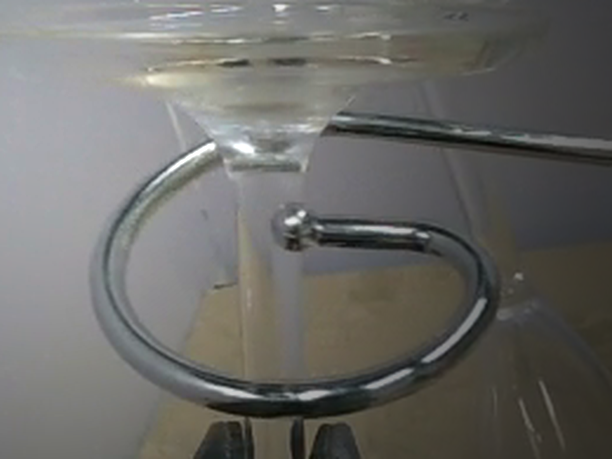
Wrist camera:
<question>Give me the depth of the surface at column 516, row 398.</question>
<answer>55.6 cm</answer>
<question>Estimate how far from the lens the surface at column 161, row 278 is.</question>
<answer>71.0 cm</answer>
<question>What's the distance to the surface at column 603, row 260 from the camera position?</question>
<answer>68.9 cm</answer>
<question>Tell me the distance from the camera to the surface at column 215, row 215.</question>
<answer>81.6 cm</answer>
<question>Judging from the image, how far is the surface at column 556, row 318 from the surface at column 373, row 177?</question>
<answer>22.0 cm</answer>
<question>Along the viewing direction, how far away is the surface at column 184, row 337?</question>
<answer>72.6 cm</answer>
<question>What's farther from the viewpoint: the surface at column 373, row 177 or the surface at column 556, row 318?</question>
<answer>The surface at column 373, row 177</answer>
